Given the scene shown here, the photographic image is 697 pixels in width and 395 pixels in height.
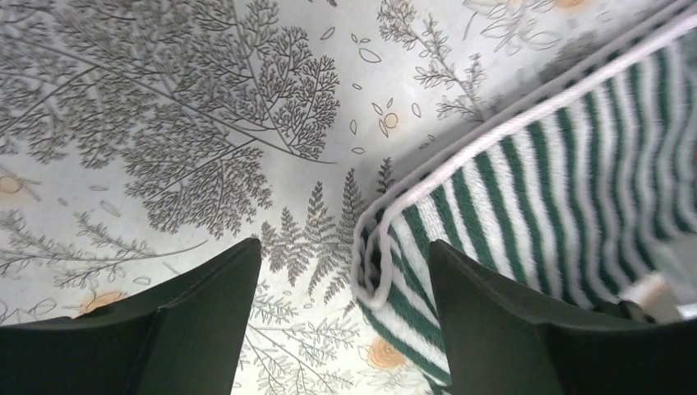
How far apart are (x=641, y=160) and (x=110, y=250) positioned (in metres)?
0.302

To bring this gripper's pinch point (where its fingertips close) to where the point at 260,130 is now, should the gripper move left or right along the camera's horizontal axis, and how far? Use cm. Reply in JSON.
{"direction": "left", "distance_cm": 3.7}

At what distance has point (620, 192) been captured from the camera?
22.4 centimetres

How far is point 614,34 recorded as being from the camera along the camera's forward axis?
196mm

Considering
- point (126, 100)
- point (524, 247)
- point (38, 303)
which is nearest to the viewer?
point (126, 100)

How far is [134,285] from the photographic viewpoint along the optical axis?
16.6 centimetres

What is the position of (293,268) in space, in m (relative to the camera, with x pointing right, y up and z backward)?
(-0.031, -0.037, -0.191)

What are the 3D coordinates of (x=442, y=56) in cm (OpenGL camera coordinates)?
(4.4, 6.9, -16.8)

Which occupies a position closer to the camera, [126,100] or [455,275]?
[455,275]

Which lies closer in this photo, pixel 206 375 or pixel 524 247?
pixel 206 375

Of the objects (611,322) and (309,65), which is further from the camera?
(309,65)

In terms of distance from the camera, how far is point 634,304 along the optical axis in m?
0.212

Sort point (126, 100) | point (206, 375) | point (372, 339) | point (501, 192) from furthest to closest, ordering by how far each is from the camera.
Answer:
point (372, 339), point (501, 192), point (126, 100), point (206, 375)

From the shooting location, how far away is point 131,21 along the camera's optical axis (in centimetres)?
12.4

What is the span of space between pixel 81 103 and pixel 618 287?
1.118 ft

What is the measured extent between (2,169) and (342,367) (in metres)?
0.206

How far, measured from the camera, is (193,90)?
5.50 inches

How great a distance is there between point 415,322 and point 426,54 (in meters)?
0.144

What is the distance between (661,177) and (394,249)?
0.194m

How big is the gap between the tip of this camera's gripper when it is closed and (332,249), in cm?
4.6

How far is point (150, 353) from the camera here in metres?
0.069

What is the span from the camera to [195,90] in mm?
140

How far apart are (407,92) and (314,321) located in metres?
0.140

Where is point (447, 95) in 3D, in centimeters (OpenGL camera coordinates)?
(4.9, 5.3, -17.7)

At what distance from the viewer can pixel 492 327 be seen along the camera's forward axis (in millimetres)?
85

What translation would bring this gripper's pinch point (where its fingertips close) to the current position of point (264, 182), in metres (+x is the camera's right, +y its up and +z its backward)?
(-0.038, 0.028, -0.016)

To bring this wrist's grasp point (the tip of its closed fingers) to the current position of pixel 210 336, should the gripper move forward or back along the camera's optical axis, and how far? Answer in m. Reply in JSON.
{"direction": "back", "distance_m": 0.051}
